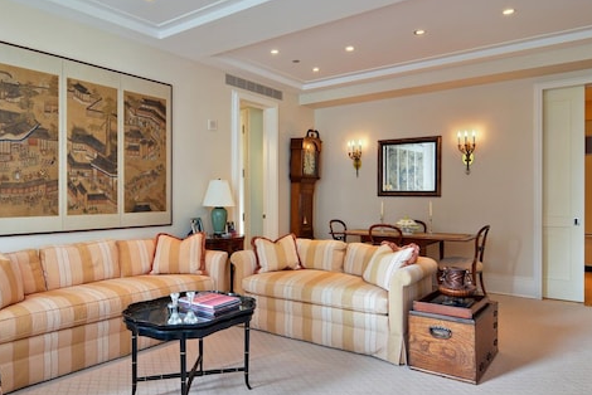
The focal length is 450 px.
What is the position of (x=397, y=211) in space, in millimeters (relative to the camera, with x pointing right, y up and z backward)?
(1486, -214, -6863)

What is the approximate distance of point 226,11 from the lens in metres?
3.95

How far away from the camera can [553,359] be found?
12.3 feet

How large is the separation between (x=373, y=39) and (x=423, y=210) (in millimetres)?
2709

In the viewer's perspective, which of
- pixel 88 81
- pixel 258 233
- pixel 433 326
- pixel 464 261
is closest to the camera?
pixel 433 326

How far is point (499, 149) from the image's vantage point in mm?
6146

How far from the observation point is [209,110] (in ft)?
18.0

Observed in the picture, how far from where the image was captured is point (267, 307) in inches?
167

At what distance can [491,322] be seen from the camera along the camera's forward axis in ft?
11.9

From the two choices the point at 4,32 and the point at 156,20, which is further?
the point at 156,20

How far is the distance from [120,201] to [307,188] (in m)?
3.40

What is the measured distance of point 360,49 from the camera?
530 centimetres

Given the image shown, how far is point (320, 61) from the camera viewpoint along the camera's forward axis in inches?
227

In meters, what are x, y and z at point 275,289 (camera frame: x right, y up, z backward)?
(-0.20, -0.85, -4.17)

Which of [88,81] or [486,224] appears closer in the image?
[88,81]

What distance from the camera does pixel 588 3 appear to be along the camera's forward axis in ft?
13.7

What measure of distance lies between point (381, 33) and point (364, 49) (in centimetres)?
54

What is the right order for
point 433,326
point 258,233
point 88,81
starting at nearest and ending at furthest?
point 433,326, point 88,81, point 258,233

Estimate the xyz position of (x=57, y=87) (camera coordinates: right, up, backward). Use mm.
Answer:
(-2142, 989, -3907)

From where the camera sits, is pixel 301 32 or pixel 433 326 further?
pixel 301 32

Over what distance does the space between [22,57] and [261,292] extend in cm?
294

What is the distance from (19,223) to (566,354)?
4649mm

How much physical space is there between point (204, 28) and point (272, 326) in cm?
289
